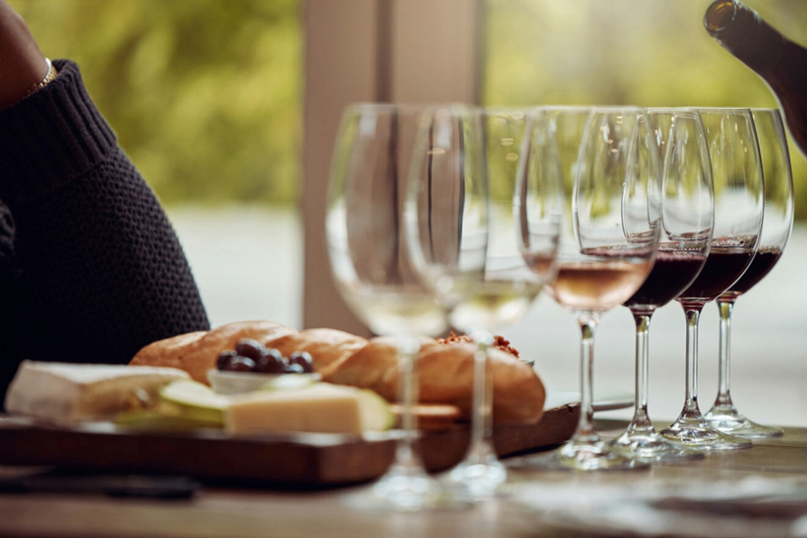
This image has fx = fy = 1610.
Width of the glass of rosé wine at column 594, row 243 greater than 2 in?
Options: Yes | No
Yes
The wine glass at column 383, row 269: how long?
Options: 14.7 in | 8.9 in
8.9 in
how long is the yellow cheese block at column 308, row 411
Options: 2.1 in | 11.4 in | 6.5 in | 3.7 in
3.7 in
What is the Euclidean distance between the yellow cheese block at column 308, row 411 and the glass of rosé wine at column 594, row 243?
Options: 8.5 in | 5.6 in
8.5 in
please estimate depth for the bread loaf at column 366, row 364
Options: 40.9 in | 87.2 in
40.9 in
How big is the glass of rosé wine at column 594, row 243 along its longest side?
Options: 5.4 in | 2.0 in | 8.8 in | 3.3 in
8.8 in
